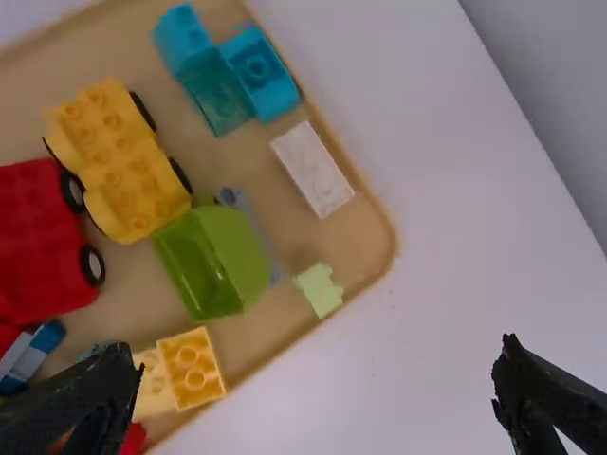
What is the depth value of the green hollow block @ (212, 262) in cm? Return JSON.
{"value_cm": 21}
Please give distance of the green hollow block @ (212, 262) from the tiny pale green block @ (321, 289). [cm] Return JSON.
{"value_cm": 8}
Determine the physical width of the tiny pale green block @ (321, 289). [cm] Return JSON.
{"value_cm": 2}
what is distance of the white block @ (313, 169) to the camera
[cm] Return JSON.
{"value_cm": 27}
